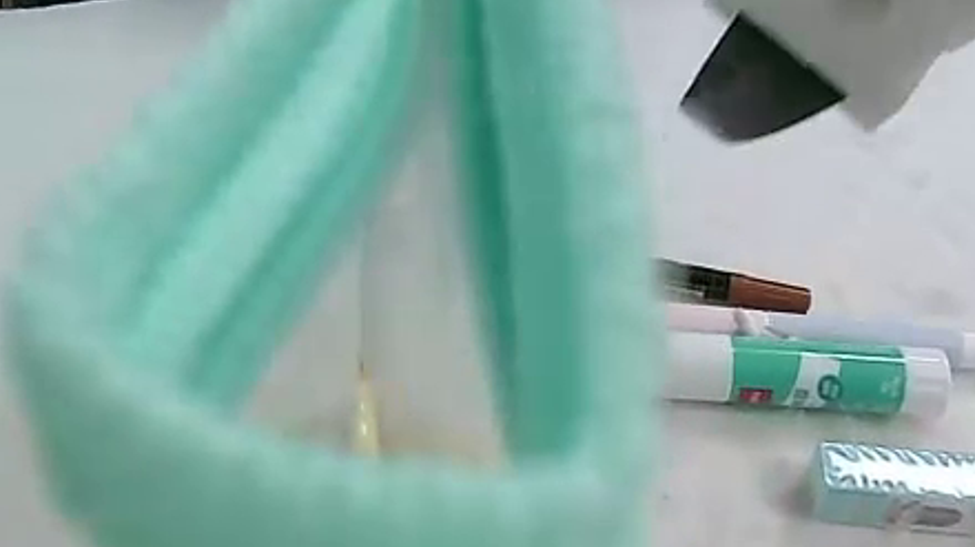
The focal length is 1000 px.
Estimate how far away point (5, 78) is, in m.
0.46
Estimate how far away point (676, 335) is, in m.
0.31
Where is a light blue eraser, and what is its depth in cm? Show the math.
Position in the image: (938, 492)
Opposite edges: (928, 532), (937, 451)
Apparent size = sqrt((937 - 928)^2 + (532 - 451)^2) = 81 px
Physical size: about 2.1 cm
Depth = focal length * physical size / apparent size = 1000 * 2.1 / 81 = 25.9 cm
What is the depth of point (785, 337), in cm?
31.1
